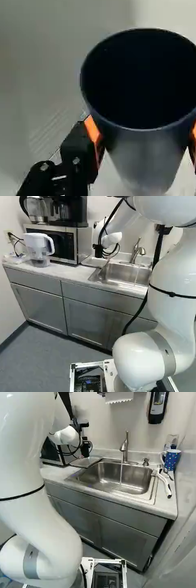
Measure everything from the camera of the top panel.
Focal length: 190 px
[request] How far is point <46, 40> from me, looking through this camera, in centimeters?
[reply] about 23.9 centimeters
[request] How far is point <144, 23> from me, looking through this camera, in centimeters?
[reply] about 41.8 centimeters
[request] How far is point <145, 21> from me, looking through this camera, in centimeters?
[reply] about 41.2 centimeters
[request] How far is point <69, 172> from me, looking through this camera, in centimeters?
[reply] about 12.8 centimeters
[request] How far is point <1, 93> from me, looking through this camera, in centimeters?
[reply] about 22.5 centimeters
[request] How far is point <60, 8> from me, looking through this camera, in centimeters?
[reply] about 23.5 centimeters
